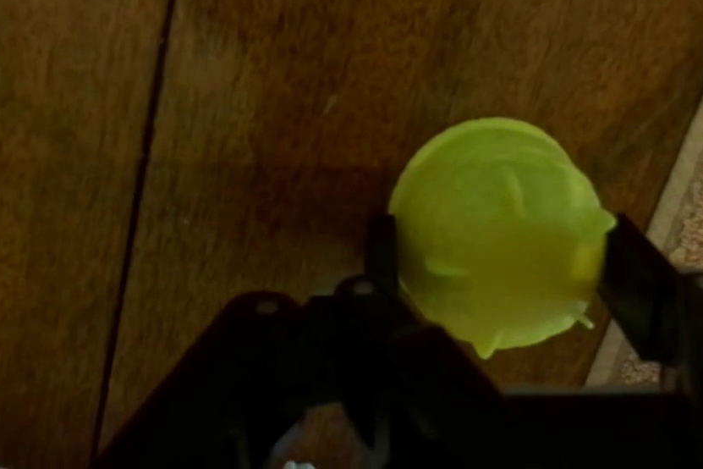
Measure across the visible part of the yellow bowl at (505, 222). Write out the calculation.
Real size ≈ 5.7 cm
Edge pixels: (464, 123), (538, 342)
Size in the image = √((538 − 464)² + (342 − 123)²) = 231 px
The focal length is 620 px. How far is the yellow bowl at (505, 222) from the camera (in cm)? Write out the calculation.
Depth = focal length × real size / size in the image = 620 × 5.7 / 231 = 15.3 cm
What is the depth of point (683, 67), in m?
0.172
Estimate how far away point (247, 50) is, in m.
0.158
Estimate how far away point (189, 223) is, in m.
0.168
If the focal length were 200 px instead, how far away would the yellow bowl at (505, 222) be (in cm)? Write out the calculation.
Depth = focal length × real size / size in the image = 200 × 5.7 / 231 = 4.9 cm
